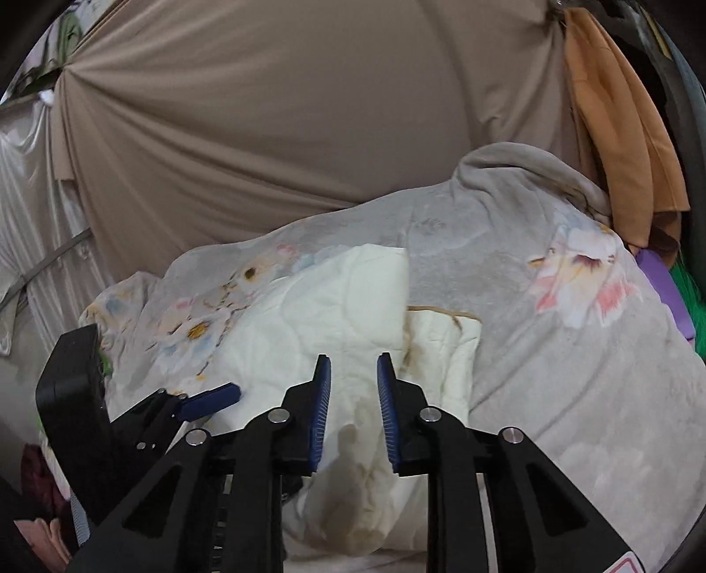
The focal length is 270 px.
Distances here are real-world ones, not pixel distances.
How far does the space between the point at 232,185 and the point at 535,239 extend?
728 mm

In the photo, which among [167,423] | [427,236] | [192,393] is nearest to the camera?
[167,423]

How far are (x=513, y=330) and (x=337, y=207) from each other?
57.3 cm

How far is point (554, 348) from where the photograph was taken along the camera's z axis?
245 mm

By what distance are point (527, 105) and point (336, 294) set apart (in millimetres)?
603

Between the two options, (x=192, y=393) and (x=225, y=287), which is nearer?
(x=192, y=393)

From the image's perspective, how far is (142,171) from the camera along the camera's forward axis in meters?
0.607

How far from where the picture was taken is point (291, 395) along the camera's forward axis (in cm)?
9.1

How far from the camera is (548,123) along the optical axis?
397 mm

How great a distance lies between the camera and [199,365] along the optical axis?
0.449 metres

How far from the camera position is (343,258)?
25.8 cm

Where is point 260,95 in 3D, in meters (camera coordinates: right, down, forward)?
(-0.218, -0.472, 0.481)

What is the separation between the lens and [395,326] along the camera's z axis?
0.206 meters

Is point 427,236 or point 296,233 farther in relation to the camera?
point 296,233

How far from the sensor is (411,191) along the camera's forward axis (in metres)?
0.640

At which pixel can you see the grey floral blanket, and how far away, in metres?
[552, 375], 0.223 metres

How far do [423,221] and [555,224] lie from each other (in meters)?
0.271

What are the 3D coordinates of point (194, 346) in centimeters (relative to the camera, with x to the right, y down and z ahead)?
(-34.2, 10.5, 51.0)
